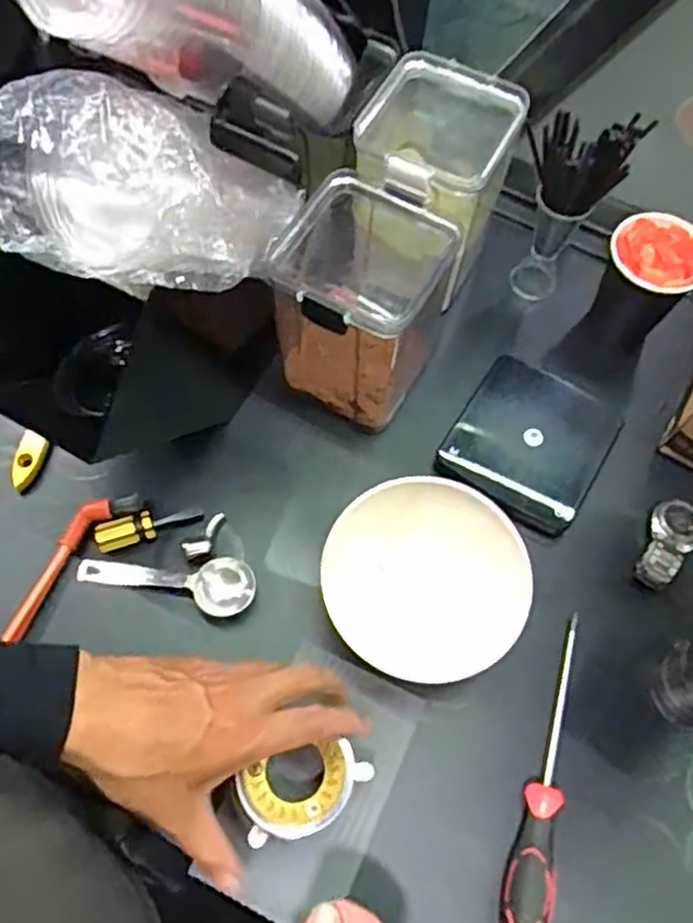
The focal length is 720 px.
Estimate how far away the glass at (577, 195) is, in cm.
59.0
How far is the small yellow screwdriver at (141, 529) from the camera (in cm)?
55.3
